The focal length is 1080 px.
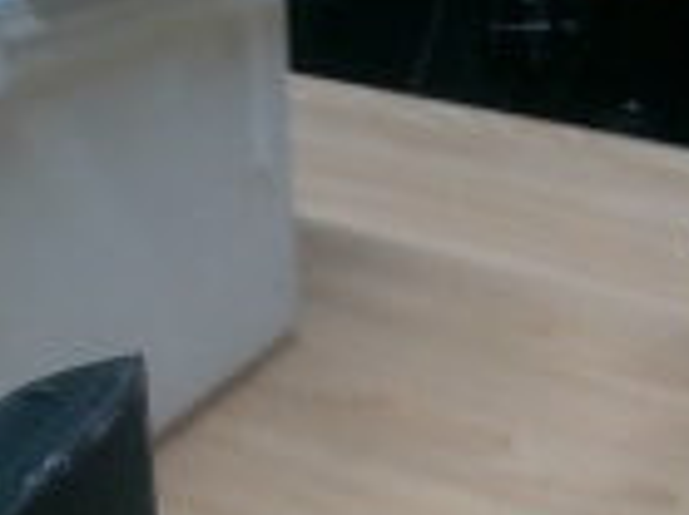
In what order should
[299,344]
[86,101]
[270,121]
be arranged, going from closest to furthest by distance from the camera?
[86,101]
[270,121]
[299,344]

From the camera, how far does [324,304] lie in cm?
38.1

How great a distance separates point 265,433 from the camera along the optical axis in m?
0.313

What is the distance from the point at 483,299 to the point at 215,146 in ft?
0.407

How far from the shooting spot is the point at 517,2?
1.844 m

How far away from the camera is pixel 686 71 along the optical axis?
5.689ft

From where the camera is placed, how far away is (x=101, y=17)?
24.8 centimetres

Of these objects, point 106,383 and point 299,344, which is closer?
point 106,383

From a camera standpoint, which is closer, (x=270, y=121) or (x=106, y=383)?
(x=106, y=383)

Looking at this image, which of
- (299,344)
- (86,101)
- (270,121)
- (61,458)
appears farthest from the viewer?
(299,344)

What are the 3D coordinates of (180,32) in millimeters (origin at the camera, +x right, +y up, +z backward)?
(-39, 54, -274)

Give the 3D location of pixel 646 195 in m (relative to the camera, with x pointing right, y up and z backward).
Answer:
(0.130, 0.026, -0.456)

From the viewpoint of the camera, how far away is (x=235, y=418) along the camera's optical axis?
12.64 inches

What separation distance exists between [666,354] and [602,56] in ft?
5.115

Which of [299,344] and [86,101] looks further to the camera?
[299,344]

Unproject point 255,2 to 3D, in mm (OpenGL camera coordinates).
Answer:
(-22, 66, -296)

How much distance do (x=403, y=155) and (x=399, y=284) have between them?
12.6 cm

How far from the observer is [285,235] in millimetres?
336

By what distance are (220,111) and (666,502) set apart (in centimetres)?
15.8

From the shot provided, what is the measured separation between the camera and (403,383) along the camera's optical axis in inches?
13.11

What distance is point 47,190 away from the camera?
251 millimetres

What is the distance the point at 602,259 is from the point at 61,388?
33.4 centimetres

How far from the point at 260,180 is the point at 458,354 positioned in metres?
0.086
